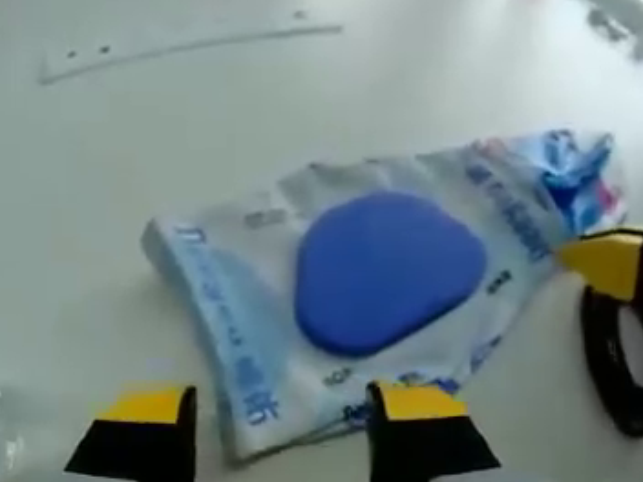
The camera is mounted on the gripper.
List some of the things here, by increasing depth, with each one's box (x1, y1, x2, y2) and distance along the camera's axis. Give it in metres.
1. blue and white plastic packet: [142, 130, 625, 460]; 0.177 m
2. blue plastic lid: [294, 192, 486, 358]; 0.182 m

